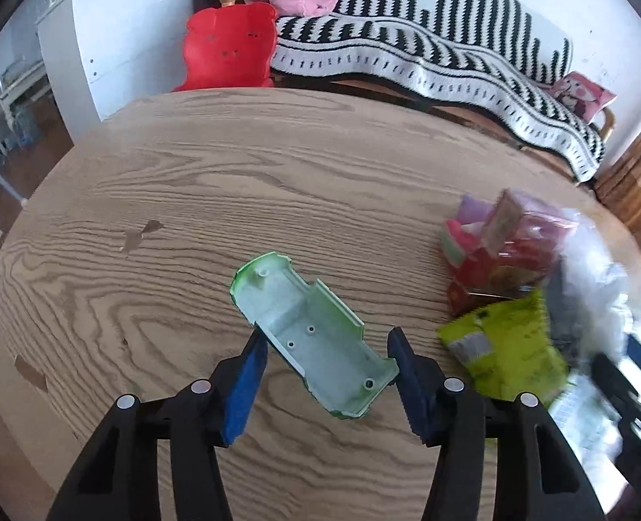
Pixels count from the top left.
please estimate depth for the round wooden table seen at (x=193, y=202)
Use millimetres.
209
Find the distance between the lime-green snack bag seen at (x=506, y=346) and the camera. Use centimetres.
11.5
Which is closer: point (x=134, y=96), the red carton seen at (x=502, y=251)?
red carton seen at (x=502, y=251)
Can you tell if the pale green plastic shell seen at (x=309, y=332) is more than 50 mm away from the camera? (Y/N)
Y.
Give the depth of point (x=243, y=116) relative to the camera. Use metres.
0.290
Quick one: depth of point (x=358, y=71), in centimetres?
71.2
